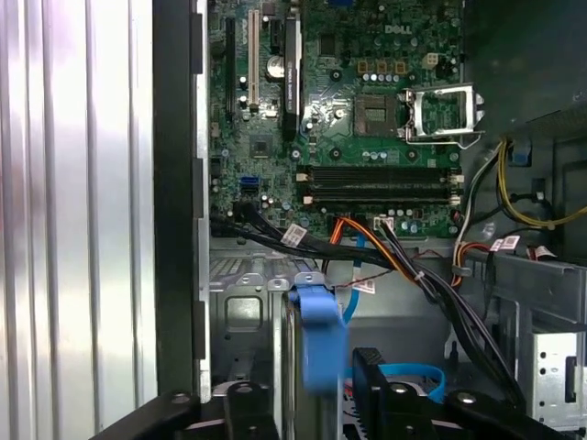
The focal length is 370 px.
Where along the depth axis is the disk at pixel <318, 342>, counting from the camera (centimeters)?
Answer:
18.5 centimeters
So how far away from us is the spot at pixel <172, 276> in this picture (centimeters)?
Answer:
18.7 centimeters
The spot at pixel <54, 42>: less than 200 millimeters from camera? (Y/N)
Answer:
N
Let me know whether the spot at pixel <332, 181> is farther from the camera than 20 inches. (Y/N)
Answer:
N
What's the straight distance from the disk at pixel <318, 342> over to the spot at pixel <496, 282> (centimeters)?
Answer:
19.3 centimeters
